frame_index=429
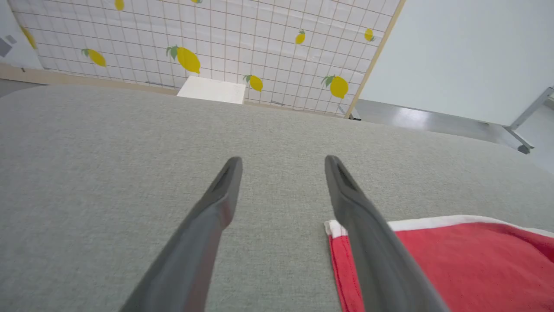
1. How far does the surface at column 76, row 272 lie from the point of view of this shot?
About 0.147 metres.
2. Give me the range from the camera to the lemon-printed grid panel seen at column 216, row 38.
About 0.714 metres.
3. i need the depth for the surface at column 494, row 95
About 1.095 metres.
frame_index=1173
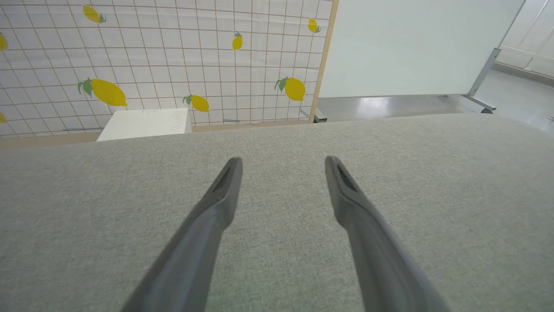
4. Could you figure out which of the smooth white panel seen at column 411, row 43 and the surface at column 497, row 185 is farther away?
The smooth white panel seen at column 411, row 43.
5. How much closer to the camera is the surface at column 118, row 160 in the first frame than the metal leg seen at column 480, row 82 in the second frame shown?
1.011 metres.
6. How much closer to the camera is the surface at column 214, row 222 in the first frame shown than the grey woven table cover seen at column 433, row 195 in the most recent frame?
0.113 metres.
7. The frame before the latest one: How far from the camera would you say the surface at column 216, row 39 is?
About 0.716 metres.
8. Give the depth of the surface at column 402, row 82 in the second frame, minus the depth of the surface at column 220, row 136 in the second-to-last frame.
0.825 metres.
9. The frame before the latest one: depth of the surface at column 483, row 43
About 0.904 metres.
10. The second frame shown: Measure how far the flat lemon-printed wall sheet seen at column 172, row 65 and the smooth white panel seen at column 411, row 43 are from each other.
About 1.036 metres.
